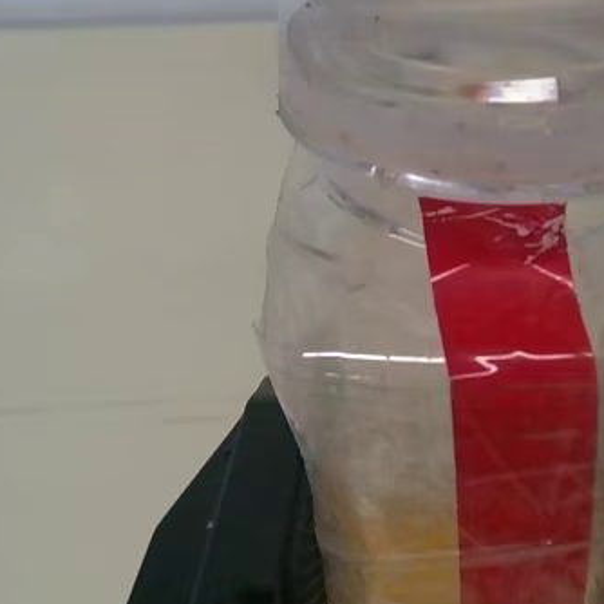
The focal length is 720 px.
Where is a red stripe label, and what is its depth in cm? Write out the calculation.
Location: (516, 344)
Edge pixels: (457, 474), (594, 466)
Size in pixels = sqrt((594 - 457)^2 + (474 - 466)^2) = 137 px
Actual size: about 1.2 cm
Depth = focal length * actual size / size in pixels = 720 * 1.2 / 137 = 6.3 cm
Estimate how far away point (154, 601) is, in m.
0.058
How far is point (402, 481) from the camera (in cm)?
6.2
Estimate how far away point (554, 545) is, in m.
0.062
